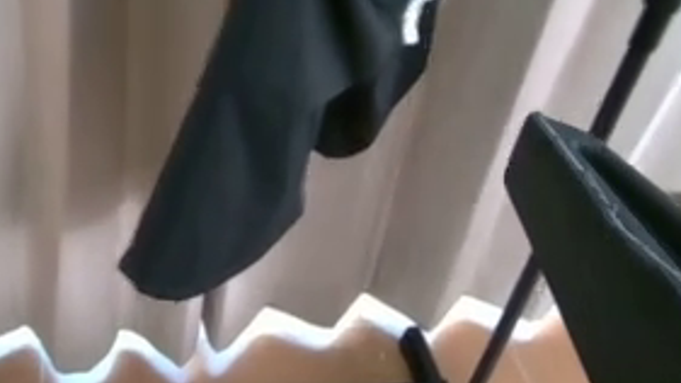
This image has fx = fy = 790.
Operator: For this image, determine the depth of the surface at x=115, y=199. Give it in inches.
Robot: About 44.1 inches
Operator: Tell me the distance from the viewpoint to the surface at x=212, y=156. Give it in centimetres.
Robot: About 57.5 centimetres
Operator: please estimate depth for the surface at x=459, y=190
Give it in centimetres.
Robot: About 128.9 centimetres
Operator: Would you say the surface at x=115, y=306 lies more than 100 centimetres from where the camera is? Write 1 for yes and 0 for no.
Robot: 1
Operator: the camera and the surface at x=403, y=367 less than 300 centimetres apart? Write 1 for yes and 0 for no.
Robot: 1
